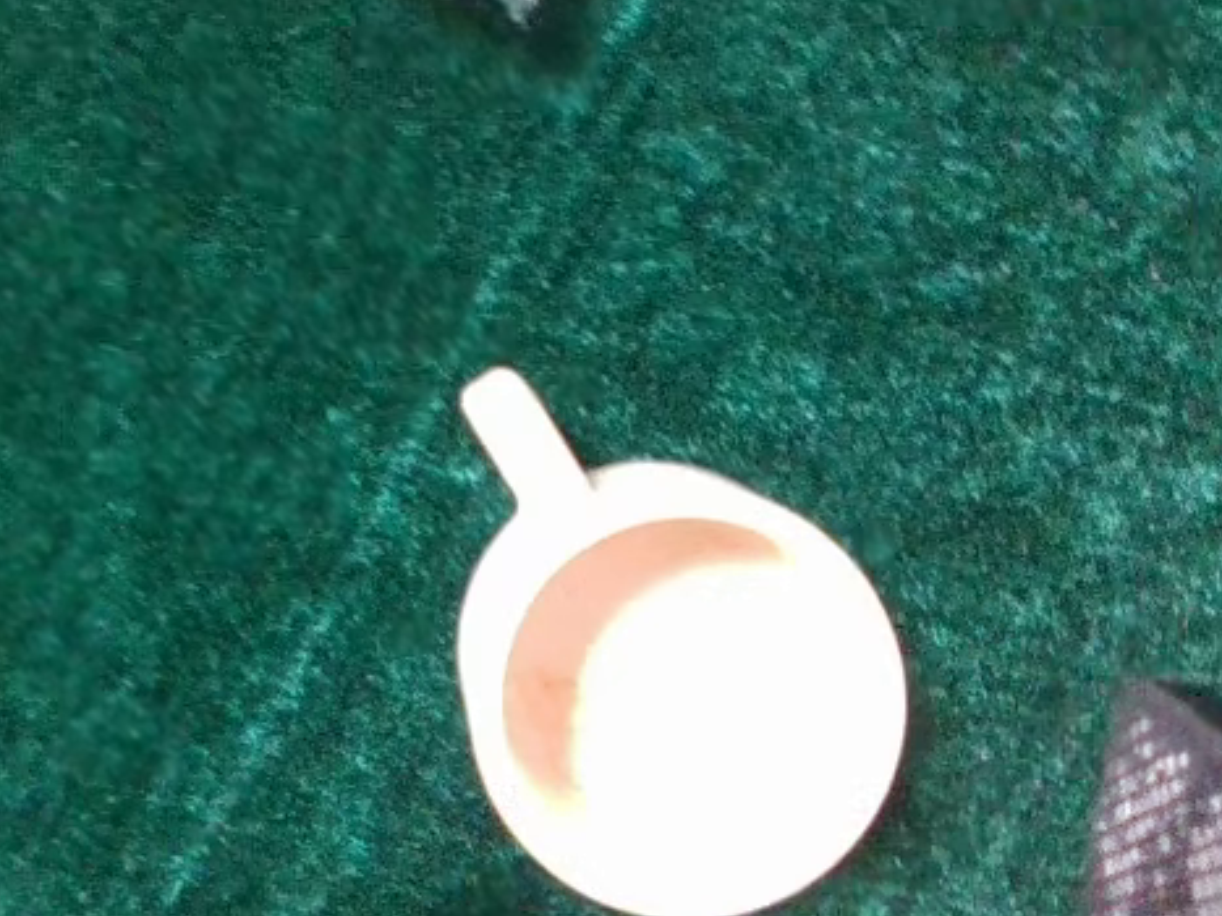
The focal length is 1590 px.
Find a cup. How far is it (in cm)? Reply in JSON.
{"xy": [681, 671], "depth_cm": 23.5}
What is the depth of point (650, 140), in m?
0.236
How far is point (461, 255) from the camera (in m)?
0.236
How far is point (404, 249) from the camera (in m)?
0.236
